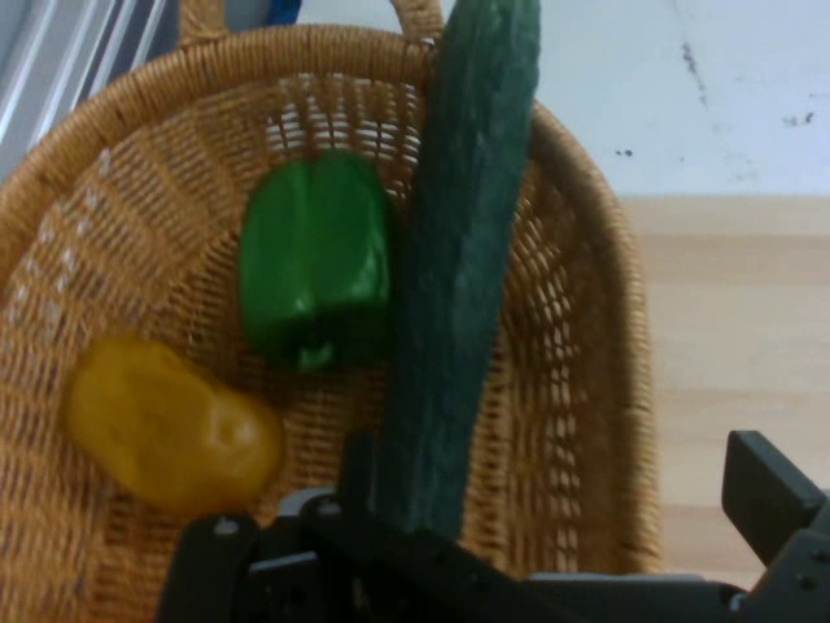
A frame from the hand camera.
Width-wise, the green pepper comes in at 0.059 m.
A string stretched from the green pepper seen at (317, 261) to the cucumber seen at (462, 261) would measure 0.059 m.
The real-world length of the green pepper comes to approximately 0.083 m.
